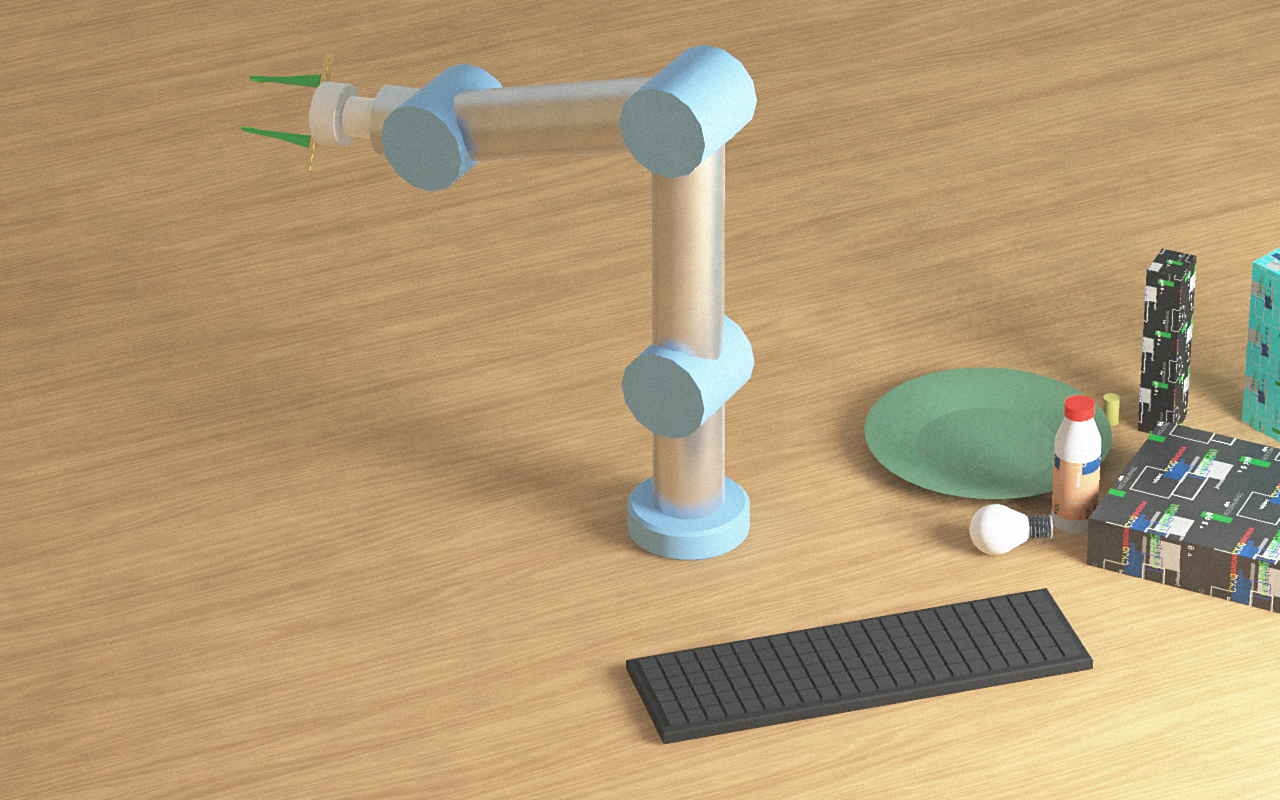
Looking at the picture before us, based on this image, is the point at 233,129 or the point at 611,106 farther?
the point at 233,129

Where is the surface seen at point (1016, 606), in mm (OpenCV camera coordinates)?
(371, 203, 4726)

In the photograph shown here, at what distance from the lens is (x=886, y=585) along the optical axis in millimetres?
4786

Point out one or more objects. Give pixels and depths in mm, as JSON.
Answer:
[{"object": "keyboard", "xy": [856, 665], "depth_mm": 4638}, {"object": "cap", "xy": [1111, 408], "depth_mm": 5025}]

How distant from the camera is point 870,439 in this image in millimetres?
4980

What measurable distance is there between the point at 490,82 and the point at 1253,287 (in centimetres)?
81.8

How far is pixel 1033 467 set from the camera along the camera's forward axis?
195.32 inches

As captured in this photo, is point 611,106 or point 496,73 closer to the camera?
point 611,106

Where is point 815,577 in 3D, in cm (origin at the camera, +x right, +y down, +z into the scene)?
(17.6, 17.8, 479.9)

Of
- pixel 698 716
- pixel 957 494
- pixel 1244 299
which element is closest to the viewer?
pixel 698 716

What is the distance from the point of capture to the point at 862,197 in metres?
5.455

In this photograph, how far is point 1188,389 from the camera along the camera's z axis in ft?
16.511

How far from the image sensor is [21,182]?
18.044 ft

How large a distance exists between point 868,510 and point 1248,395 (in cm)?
43.4

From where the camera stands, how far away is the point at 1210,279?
529.2cm

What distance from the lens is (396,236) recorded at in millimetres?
5387

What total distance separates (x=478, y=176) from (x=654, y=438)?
78.6 centimetres

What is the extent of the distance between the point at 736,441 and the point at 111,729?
79.1 centimetres
